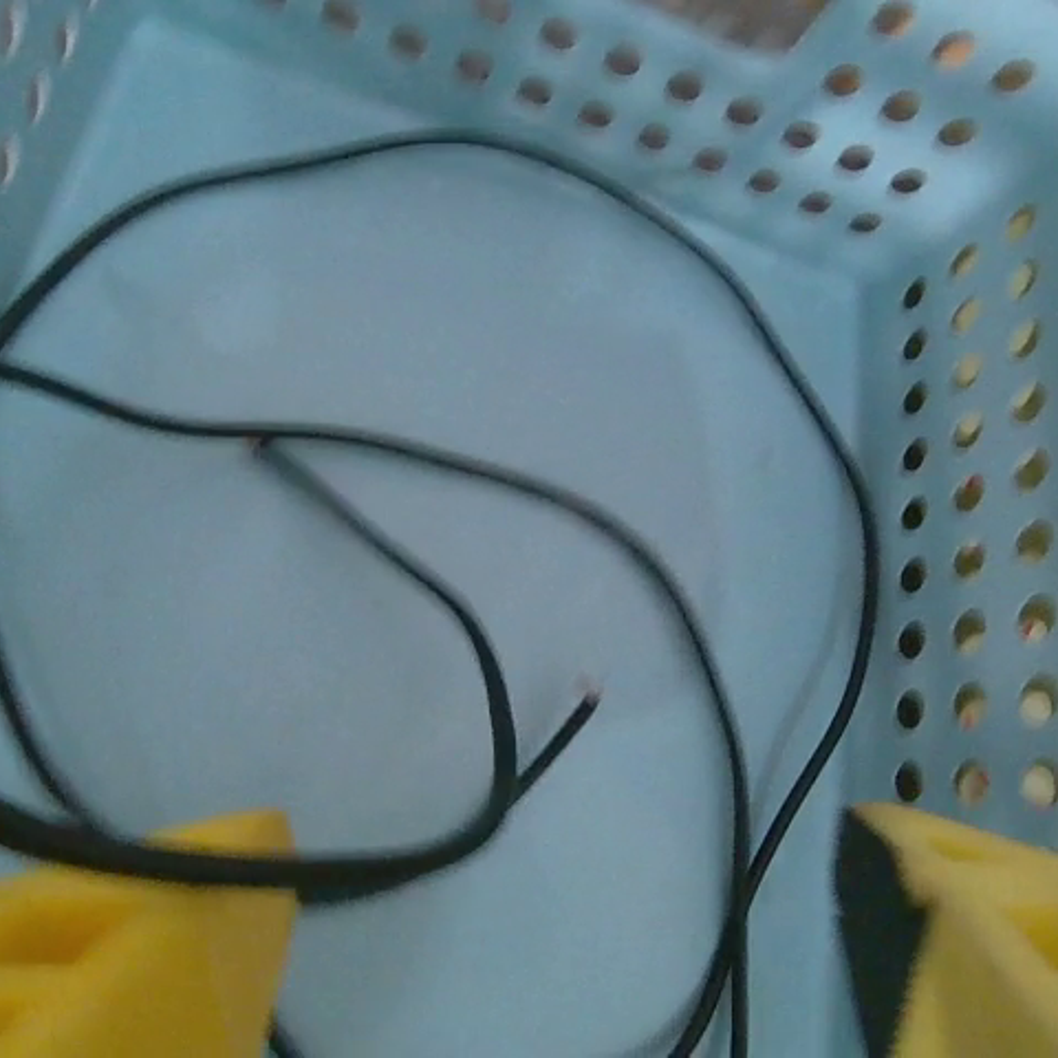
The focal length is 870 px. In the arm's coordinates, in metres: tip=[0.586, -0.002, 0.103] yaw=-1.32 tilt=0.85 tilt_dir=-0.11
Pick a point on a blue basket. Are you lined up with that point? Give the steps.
Blue basket: pixel (1001, 441)
Spot straight below the gripper: (410, 841)
Error right in the image ~ 0.107 m
Error up in the image ~ 0.077 m
Image right, in the arm's axes = (cos(yaw), sin(yaw)) = (cos(-1.32), sin(-1.32)) = (0.248, -0.969)
Image up, in the arm's axes = (-sin(yaw), cos(yaw)) = (0.969, 0.248)
Move = error right * image right + error up * image up = 0.107 * (0.248, -0.969) + 0.077 * (0.969, 0.248) = (0.101, -0.085) m
Target = tip + move = (0.586, -0.002) + (0.101, -0.085) = (0.687, -0.087) m
Distance to move = sqrt(0.101**2 + (-0.085)**2) = 0.132 m
Lined up (within 0.02 m)? 0.132 >= 0.02, so no
